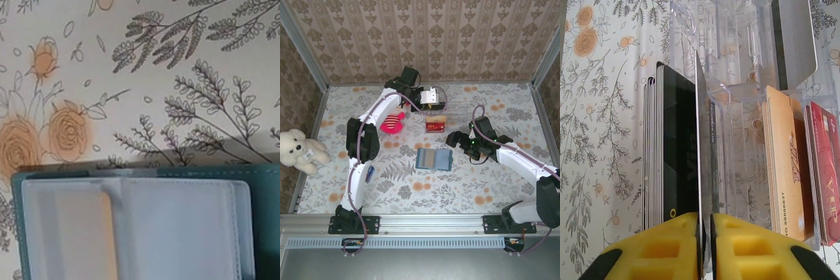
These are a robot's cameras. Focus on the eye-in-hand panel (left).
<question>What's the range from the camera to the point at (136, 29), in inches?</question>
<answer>8.3 in, roughly.</answer>
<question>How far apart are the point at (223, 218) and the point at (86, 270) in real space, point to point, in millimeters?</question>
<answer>Around 86 mm, point to point.</answer>
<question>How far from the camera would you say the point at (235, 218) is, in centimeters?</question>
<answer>Its depth is about 16.4 cm.</answer>
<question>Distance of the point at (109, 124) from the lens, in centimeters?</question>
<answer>The point at (109, 124) sits about 22.5 cm away.</answer>
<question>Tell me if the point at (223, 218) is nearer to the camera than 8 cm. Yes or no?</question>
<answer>No.</answer>
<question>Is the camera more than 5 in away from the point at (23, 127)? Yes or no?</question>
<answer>Yes.</answer>
